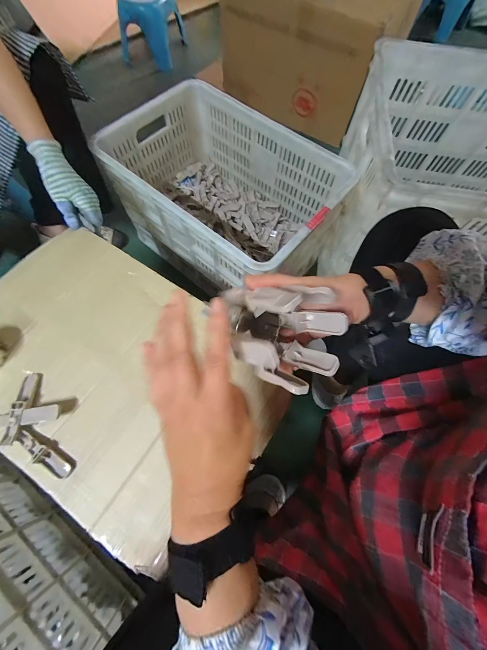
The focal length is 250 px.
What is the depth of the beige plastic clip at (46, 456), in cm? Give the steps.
Edge pixels: (17, 434), (74, 470)
Actual size ≈ 9.2 cm
Size in the image = √((74 - 17)² + (470 - 434)²) = 67 px
Depth = focal length × actual size / size in the image = 250 × 9.2 / 67 = 34.3 cm
